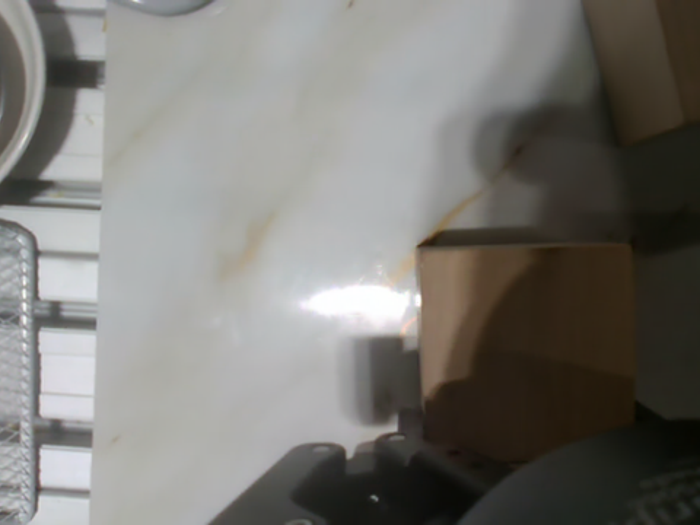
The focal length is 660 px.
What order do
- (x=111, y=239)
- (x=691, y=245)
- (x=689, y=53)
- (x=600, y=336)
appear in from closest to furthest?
(x=600, y=336)
(x=689, y=53)
(x=691, y=245)
(x=111, y=239)

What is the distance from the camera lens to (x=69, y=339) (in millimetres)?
258

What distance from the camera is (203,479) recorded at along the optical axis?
0.832 ft

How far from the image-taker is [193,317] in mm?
252

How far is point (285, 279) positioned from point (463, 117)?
0.09 m

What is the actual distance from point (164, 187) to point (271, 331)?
0.07 m

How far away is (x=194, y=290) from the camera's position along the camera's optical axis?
0.25m

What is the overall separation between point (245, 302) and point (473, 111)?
0.11m

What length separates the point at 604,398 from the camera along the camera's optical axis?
151 millimetres

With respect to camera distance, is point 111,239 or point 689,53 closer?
point 689,53

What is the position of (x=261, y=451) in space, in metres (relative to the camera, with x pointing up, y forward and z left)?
(-0.071, 0.251, 0.033)

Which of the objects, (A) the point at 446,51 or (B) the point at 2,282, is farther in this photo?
(B) the point at 2,282

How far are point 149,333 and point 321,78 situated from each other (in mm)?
114

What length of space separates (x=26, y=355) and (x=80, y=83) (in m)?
0.10

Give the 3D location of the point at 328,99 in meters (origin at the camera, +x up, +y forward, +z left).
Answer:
(0.060, 0.244, 0.008)

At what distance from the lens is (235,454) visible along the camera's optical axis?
0.25m

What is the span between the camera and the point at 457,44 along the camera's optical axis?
23.8 cm

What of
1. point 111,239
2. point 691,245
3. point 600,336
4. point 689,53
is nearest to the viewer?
point 600,336

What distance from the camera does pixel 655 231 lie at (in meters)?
0.23

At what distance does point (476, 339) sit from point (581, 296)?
2.6 centimetres

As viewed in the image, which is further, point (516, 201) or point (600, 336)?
point (516, 201)

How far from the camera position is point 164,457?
10.03 inches

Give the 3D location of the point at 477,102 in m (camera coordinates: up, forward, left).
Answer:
(0.058, 0.238, -0.047)
